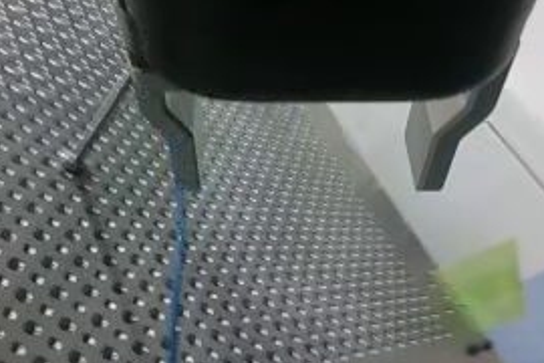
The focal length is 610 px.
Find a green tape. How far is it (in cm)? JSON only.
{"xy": [480, 281], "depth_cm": 64.8}
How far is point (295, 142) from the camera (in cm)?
66.9
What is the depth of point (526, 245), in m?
1.048
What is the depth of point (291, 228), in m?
0.547
